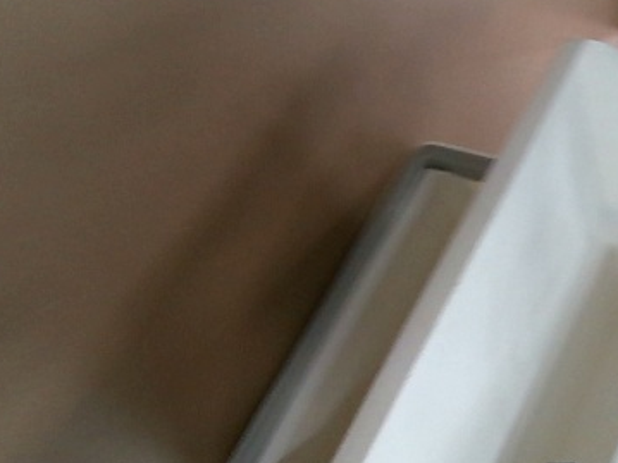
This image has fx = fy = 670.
Tell me if pixel (x=605, y=372) is beyond 50 cm from the camera. -> Nope
What's the camera-distance offset of the drawer at (x=560, y=326) beyond pixel (x=519, y=140)? -> Around 8.9 cm
quick q: pixel (x=553, y=446) farther from cam than pixel (x=293, y=401)? -> Nope
How far does pixel (x=513, y=209) lie from the point of view of this shot? -> Around 30.8 cm
